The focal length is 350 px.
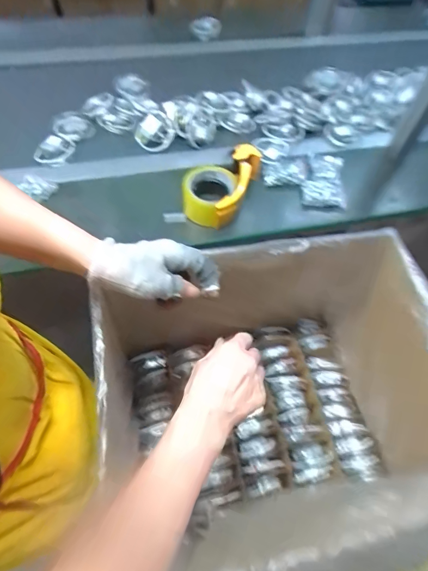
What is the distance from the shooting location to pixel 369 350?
2.177 feet

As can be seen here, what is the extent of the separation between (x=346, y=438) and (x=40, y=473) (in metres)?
0.519

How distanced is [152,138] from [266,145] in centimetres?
24.5

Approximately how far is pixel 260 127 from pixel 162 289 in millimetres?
565

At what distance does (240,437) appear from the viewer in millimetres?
646

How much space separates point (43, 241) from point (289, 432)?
1.700 feet

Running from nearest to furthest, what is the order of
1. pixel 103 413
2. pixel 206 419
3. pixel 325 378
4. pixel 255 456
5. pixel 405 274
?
pixel 206 419 < pixel 103 413 < pixel 405 274 < pixel 255 456 < pixel 325 378

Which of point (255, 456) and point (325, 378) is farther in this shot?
point (325, 378)

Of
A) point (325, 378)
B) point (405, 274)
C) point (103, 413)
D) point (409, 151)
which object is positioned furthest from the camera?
point (409, 151)

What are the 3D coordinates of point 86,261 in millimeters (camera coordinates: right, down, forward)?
(-125, -24, 344)

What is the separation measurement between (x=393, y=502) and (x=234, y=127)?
0.727 meters

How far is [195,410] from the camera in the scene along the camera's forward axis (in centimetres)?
32.3

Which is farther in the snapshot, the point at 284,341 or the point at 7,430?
the point at 284,341

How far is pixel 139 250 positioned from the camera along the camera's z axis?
1.173 feet

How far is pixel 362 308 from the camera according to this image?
23.72 inches

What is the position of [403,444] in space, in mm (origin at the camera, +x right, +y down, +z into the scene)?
(377, 317, 700)

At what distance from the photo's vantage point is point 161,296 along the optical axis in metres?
0.365

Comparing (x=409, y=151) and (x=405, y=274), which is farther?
(x=409, y=151)

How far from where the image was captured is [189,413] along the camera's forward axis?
31.9cm

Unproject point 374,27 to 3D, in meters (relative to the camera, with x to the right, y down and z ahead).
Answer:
(0.613, -0.983, 1.340)

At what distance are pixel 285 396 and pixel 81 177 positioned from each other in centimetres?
59.2

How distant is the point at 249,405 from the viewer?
351mm

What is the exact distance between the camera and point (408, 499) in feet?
1.221
